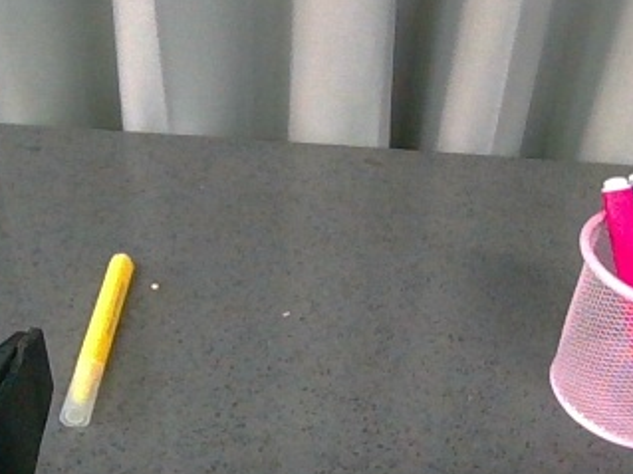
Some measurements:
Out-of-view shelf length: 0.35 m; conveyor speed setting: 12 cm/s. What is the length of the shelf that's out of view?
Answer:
It is 0.35 m.
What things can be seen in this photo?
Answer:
A yellow marker, a pink mesh holder with something bright pink in it, a dark speckled surface, a pale curtain and part of a black gripper.
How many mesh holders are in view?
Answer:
Just one.
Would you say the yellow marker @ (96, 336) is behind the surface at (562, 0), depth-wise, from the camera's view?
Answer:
No.
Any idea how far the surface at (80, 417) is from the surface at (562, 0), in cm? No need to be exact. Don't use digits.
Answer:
Forty-eight centimetres.
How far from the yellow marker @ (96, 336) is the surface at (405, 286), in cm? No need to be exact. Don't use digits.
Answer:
Twenty centimetres.
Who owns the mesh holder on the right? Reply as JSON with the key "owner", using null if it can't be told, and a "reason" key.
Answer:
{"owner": null, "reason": "The photo can't show who owns the holder."}
